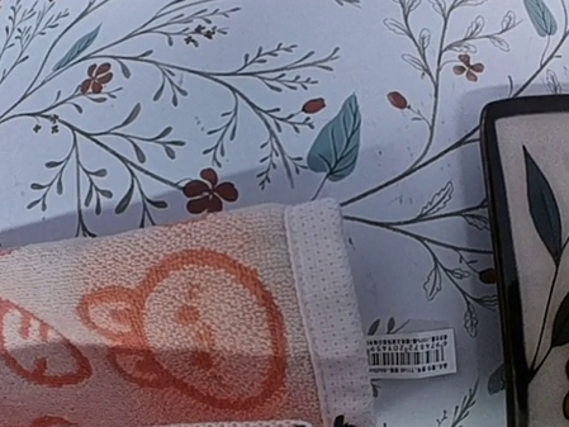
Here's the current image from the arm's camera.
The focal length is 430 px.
The distance between the lens and point (167, 370) is 0.137m.
The distance between the lens and point (17, 365) is 0.148m.
The distance between the lens and point (203, 152) is 0.156m.
